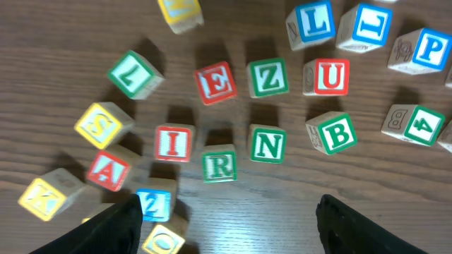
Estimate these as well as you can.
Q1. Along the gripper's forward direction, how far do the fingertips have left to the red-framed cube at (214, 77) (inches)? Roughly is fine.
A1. ~5 inches.

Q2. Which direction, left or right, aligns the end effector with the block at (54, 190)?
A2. Left.

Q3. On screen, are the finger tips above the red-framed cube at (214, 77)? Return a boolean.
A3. False.

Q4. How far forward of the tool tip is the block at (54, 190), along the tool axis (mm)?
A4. ~83 millimetres.

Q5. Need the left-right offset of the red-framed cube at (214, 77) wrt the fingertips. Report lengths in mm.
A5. Left by 11 millimetres.

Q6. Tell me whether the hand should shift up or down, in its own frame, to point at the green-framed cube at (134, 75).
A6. Up.

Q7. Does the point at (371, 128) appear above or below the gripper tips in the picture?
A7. Above.

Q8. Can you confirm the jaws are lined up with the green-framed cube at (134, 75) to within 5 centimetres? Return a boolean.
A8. False

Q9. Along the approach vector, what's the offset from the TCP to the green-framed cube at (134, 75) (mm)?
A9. ~119 millimetres.

